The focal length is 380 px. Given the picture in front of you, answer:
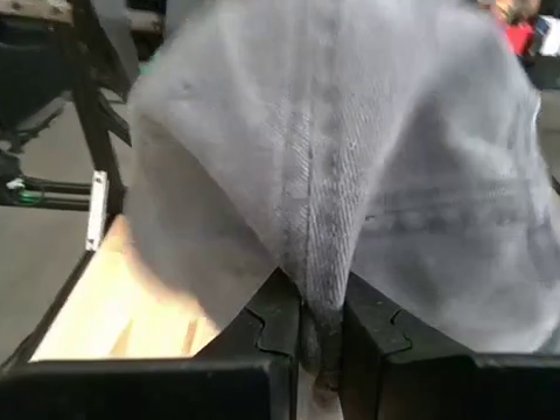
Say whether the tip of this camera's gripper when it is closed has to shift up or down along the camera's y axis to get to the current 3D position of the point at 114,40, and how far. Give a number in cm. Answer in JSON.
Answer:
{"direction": "up", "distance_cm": 12.1}

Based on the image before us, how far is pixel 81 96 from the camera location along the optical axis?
628mm

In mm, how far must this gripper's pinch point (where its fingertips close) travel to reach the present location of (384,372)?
52

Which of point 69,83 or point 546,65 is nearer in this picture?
point 69,83

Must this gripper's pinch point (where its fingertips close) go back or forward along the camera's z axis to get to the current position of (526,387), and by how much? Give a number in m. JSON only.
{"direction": "back", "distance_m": 0.074}

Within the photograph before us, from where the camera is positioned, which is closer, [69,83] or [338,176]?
[338,176]

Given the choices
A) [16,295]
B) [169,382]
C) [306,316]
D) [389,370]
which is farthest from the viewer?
[16,295]

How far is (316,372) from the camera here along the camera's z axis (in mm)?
86

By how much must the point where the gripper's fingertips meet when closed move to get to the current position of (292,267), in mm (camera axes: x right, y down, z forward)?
(-8, -6, -23)

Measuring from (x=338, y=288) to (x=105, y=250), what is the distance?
28.78 inches

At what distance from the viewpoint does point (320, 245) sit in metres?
0.086

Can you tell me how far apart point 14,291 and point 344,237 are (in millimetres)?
2060

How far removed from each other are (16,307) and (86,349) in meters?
1.397

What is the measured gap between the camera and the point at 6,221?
6.783 ft

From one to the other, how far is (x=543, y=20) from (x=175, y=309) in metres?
2.357

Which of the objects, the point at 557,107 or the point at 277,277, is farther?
the point at 557,107

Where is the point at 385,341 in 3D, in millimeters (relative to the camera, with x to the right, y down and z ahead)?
(17, 21, 62)

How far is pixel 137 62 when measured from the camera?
225 mm

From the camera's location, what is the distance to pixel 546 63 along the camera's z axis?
201.1 centimetres

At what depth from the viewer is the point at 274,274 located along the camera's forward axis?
92mm

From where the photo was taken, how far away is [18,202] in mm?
811

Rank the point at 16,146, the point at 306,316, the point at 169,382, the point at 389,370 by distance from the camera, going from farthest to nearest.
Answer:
the point at 16,146
the point at 306,316
the point at 389,370
the point at 169,382

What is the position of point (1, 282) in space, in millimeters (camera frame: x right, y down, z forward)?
(-1294, 339, 1734)

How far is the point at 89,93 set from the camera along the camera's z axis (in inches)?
24.72

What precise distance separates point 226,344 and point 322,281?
0.098 feet

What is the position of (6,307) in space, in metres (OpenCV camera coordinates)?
(-1.200, 0.427, 1.635)

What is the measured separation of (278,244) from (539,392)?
59mm
